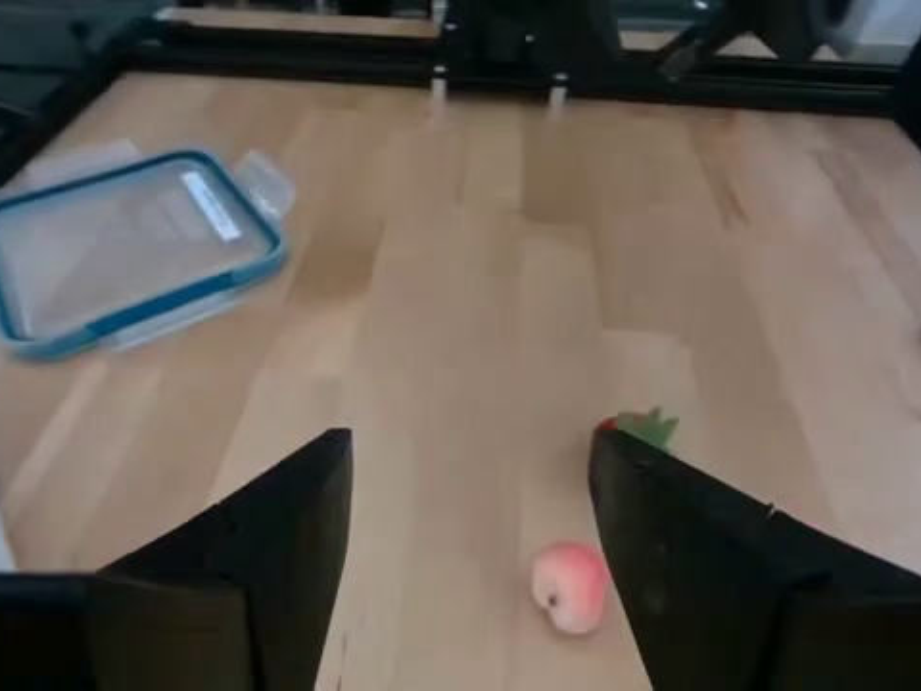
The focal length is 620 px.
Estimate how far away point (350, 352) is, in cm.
34.3
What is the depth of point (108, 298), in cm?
36.3
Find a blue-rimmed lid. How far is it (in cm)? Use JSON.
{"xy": [116, 246], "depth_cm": 39.6}
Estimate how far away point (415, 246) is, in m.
0.410
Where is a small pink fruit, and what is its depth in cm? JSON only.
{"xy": [570, 576], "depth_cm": 23.1}
